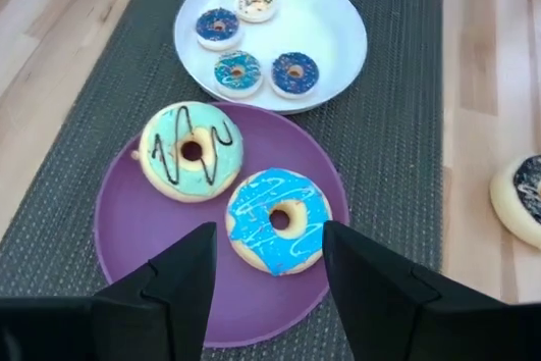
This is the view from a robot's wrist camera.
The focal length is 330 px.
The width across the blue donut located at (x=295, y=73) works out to 4.5 cm.
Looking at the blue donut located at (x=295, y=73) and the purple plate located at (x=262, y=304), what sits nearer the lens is the purple plate.
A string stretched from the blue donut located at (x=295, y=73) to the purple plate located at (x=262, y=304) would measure 21.4 cm.
